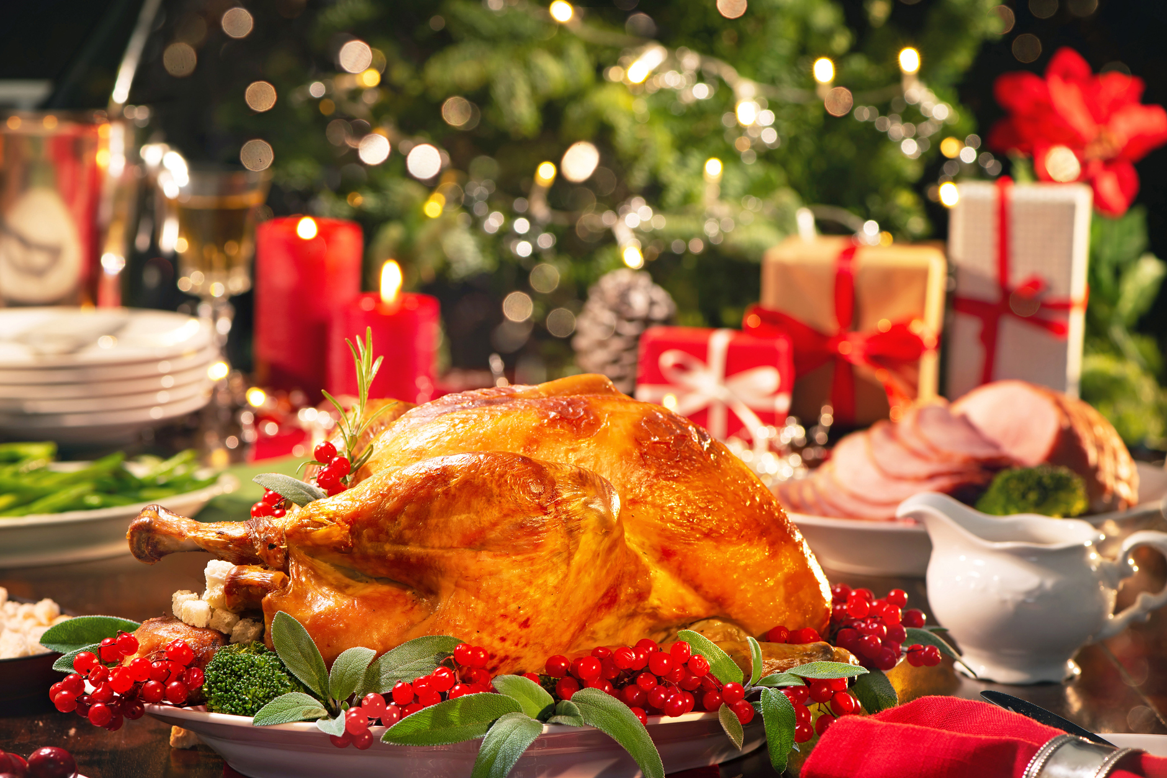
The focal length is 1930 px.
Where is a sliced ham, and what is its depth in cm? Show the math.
Location: (1055, 437)
Edge pixels: (972, 391), (1138, 485)
Span in the image = sqrt((1138 - 972)**2 + (485 - 391)**2) = 191 px
Real span ~ 13.5 cm
Depth = focal length * real span / span in the image = 1930 * 13.5 / 191 = 136.4 cm
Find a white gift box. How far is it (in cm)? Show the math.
Location: (1017, 284)
Edge pixels: (1009, 377), (1027, 184)
Span in the image = sqrt((1027 - 1009)**2 + (377 - 184)**2) = 194 px
Real span ~ 16.5 cm
Depth = focal length * real span / span in the image = 1930 * 16.5 / 194 = 164.1 cm
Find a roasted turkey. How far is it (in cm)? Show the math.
Location: (523, 535)
Edge pixels: (133, 545), (796, 529)
Span in the image = sqrt((796 - 133)**2 + (545 - 529)**2) = 663 px
Real span ~ 35.6 cm
Depth = focal length * real span / span in the image = 1930 * 35.6 / 663 = 103.6 cm
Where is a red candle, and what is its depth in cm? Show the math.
Location: (301, 297)
Edge pixels: (283, 389), (316, 218)
Span in the image = sqrt((316 - 283)**2 + (389 - 218)**2) = 174 px
Real span ~ 15.2 cm
Depth = focal length * real span / span in the image = 1930 * 15.2 / 174 = 168.6 cm
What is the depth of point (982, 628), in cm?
115.7
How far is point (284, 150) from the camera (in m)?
1.836
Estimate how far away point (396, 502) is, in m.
1.017
